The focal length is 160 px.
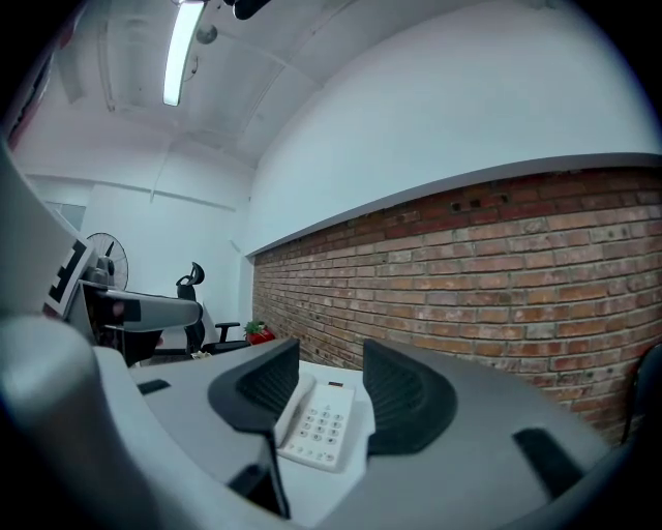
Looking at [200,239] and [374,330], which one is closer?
[374,330]

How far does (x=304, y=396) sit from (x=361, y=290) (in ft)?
1.839

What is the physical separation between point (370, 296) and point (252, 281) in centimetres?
191.1

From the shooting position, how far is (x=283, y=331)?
131.0 centimetres

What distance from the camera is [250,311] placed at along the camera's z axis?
2046 mm

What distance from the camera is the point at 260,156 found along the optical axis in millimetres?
2255

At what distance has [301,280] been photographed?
3.911ft

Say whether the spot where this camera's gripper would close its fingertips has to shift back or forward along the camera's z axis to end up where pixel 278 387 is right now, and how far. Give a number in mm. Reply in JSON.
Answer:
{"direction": "back", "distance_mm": 26}

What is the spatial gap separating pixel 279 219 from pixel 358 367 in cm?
121.2

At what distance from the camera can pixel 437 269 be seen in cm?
53.5

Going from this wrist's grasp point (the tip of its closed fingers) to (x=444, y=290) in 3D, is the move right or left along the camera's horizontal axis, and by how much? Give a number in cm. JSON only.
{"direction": "right", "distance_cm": 43.7}

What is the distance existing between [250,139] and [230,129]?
0.343 metres

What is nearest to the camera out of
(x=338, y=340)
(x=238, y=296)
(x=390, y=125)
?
(x=390, y=125)

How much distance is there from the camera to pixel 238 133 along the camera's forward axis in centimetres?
170.7

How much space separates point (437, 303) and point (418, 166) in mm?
522

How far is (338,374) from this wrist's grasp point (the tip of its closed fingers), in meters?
0.533

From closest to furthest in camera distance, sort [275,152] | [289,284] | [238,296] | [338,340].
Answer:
[338,340], [289,284], [275,152], [238,296]

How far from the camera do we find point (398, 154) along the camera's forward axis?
542 mm

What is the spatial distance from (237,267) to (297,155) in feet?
5.548

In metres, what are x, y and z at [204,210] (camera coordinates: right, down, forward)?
(-1.770, -0.731, 1.802)

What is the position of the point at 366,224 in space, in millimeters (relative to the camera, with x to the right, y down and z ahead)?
(196, -203, 802)

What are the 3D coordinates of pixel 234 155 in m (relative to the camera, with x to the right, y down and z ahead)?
(-1.595, -1.784, 2.076)

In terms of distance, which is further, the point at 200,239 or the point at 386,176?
the point at 200,239

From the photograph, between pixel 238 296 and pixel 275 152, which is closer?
pixel 275 152

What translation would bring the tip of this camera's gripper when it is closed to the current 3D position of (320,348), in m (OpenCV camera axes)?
(-0.056, 0.511, 0.843)

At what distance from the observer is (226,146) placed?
1.903 m

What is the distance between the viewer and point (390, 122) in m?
0.572
